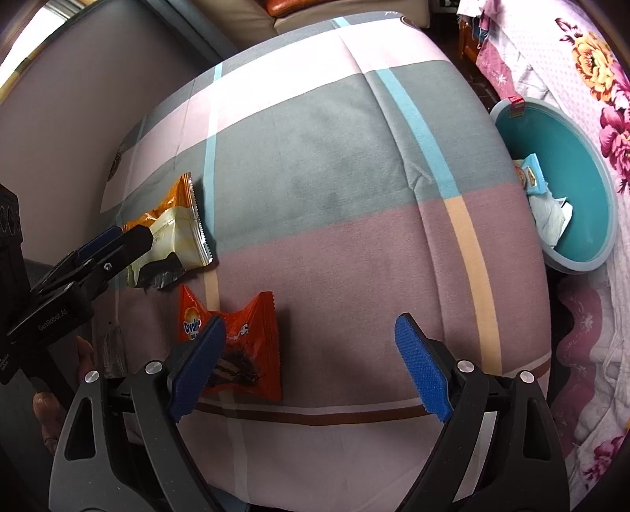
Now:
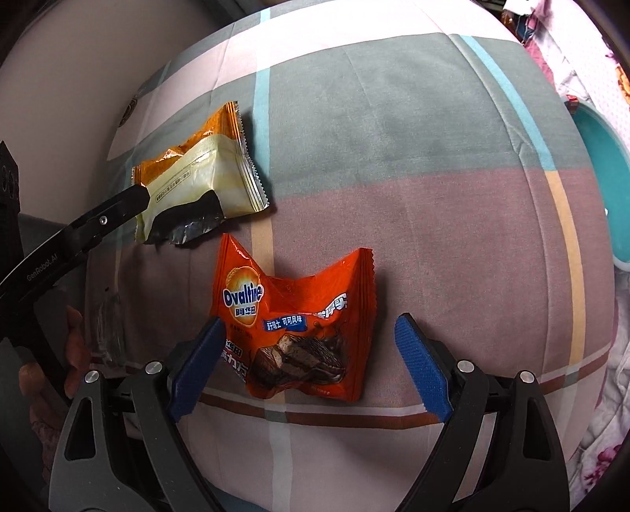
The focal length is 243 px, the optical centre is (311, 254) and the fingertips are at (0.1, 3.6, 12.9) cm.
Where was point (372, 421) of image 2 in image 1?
[294, 418]
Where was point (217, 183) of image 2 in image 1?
[177, 246]
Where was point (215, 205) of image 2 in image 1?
[177, 262]
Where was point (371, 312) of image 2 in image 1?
[274, 337]
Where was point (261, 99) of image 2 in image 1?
[209, 167]
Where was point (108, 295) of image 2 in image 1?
[111, 327]
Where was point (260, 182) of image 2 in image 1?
[206, 242]
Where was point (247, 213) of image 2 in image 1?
[199, 266]
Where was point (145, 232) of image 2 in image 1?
[134, 279]
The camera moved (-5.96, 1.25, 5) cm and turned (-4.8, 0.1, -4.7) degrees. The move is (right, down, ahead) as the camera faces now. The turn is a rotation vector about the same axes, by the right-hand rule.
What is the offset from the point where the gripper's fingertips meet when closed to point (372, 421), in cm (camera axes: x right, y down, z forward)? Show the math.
Match in image 1: (294, 418)
Lens distortion: too large to triangulate
Depth by eye ≈ 11.6 cm
Right of the camera ≈ 3.6 cm
Down from the camera ≈ 9.9 cm
Offset = (right, down, depth) − fingertips = (3.6, 9.9, 11.6) − (0.1, 3.6, 12.9) = (3.5, 6.3, -1.3) cm
If I closed now, would that point be between the fingertips? no
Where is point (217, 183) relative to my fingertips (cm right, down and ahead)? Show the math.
Match in image 1: (177, 246)
Lens distortion: too large to triangulate
Depth by eye ≈ 14.2 cm
Right of the camera ≈ -5.9 cm
Down from the camera ≈ -4.5 cm
Offset = (right, down, depth) − fingertips = (-5.9, -4.5, 14.2) − (0.1, 3.6, 12.9) = (-6.0, -8.1, 1.3) cm
If I closed now, would that point be between the fingertips? no
